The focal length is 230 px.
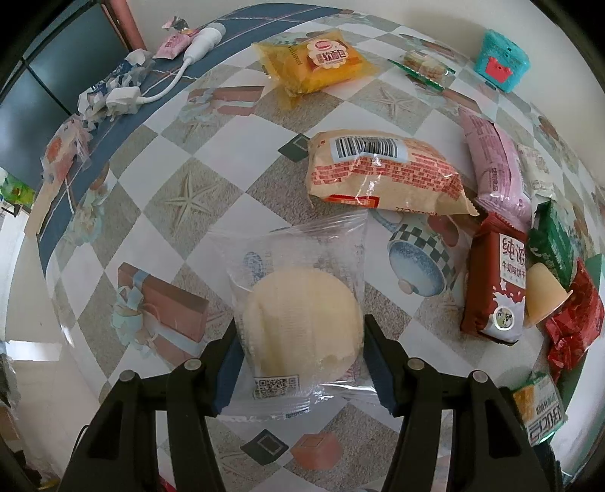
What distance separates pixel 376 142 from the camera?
0.102 m

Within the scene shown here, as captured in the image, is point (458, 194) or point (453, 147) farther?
point (453, 147)

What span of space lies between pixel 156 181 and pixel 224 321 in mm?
129

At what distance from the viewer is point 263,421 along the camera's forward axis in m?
0.111

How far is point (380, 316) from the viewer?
4.84 inches

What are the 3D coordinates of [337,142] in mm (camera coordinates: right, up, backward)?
(18, 59, -106)

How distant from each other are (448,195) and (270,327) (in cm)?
11.2

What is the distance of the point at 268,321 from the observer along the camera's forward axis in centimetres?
9.4

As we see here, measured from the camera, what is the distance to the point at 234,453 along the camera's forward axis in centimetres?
10.4

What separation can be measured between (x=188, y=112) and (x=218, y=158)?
0.088 meters

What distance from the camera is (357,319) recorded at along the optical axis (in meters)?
0.098

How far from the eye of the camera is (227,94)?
179mm

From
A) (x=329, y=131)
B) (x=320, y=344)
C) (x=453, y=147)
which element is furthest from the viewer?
(x=453, y=147)

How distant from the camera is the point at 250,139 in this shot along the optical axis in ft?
0.523

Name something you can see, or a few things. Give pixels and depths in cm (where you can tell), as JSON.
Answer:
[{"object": "orange bread packet", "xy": [382, 176], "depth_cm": 10.7}, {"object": "checked bench", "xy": [159, 212], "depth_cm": 14.9}, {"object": "clear-wrapped round cake", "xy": [301, 329]}]

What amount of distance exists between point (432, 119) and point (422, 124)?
0.018 metres

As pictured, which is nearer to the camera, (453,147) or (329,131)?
(329,131)

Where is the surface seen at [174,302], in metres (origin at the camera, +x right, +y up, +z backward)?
(-0.081, -0.027, -0.132)
